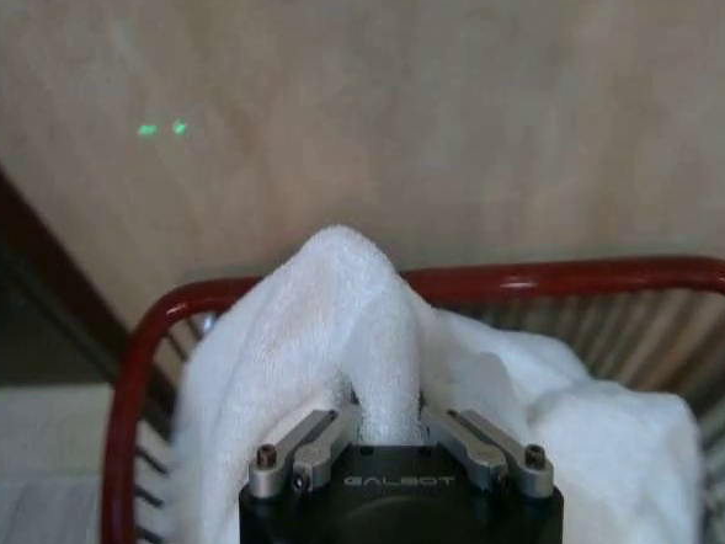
Find the depth of the spot at (380,472).

13.1 cm from the camera.

Along the viewing direction, how far away is the spot at (347,478)?

Roughly 12.8 cm from the viewpoint.

In this picture, how far from the camera is the spot at (443,449)?

Estimated at 14.4 cm.

